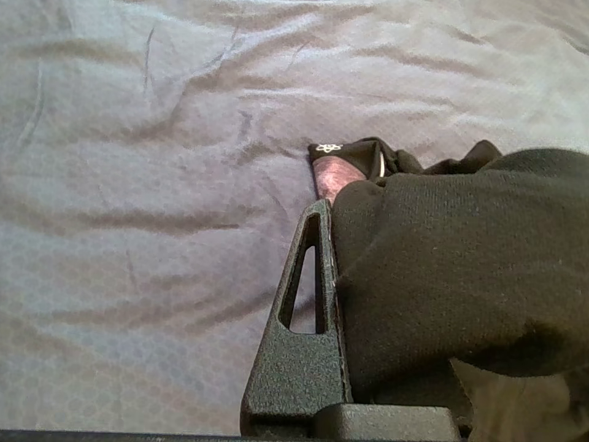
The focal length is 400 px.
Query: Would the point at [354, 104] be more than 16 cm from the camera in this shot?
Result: yes
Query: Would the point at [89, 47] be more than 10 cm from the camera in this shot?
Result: yes
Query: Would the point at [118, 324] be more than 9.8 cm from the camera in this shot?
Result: yes
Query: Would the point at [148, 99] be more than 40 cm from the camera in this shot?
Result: no
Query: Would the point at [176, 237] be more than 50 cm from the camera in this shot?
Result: no
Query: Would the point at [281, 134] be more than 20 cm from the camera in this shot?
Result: yes
